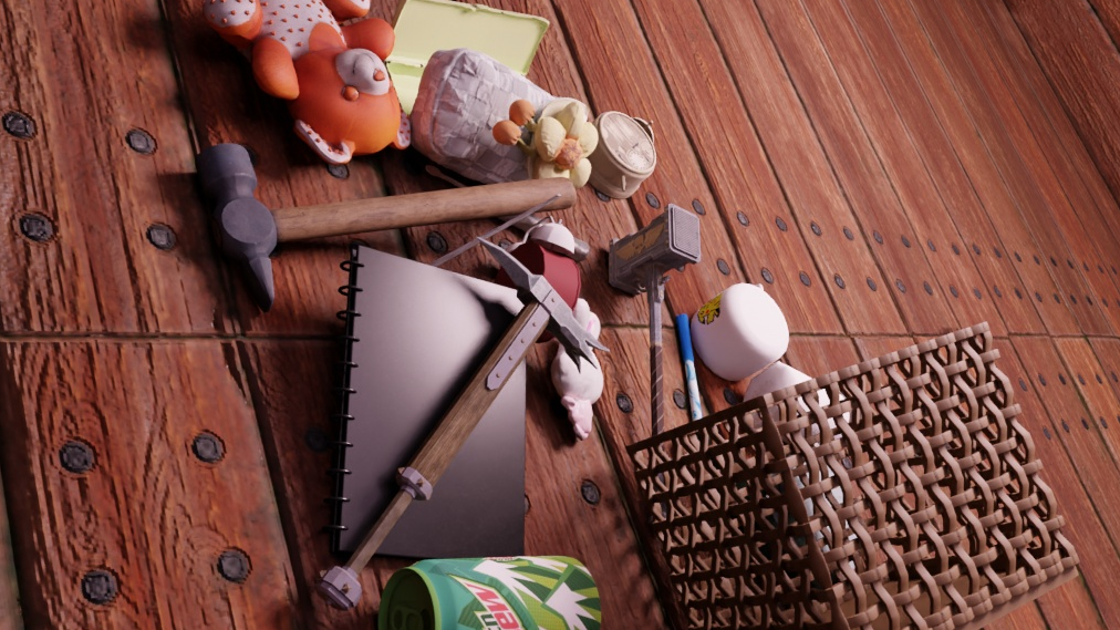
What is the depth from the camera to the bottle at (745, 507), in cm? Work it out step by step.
Opposite edges: (730, 419), (730, 569)
Actual span across the line of sight: about 14.7 cm
Span in the image = 569 - 419 = 150 px
Focal length: about 1020 px
Depth = focal length * actual span / span in the image = 1020 * 14.7 / 150 = 100.0 cm
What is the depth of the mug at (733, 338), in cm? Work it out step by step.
Opposite edges: (699, 357), (779, 307)
Actual span across the line of sight: about 10.3 cm
Span in the image = sqrt((779 - 699)^2 + (357 - 307)^2) = 94 px
Depth = focal length * actual span / span in the image = 1020 * 10.3 / 94 = 111.8 cm
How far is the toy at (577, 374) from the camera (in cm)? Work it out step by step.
Opposite edges: (577, 301), (586, 438)
Actual span across the line of sight: about 12.5 cm
Span in the image = sqrt((586 - 577)^2 + (438 - 301)^2) = 137 px
Depth = focal length * actual span / span in the image = 1020 * 12.5 / 137 = 93.1 cm
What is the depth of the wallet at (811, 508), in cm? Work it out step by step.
Opposite edges: (811, 442), (829, 582)
Actual span across the line of sight: about 14.6 cm
Span in the image = sqrt((829 - 811)^2 + (582 - 442)^2) = 141 px
Depth = focal length * actual span / span in the image = 1020 * 14.6 / 141 = 105.6 cm
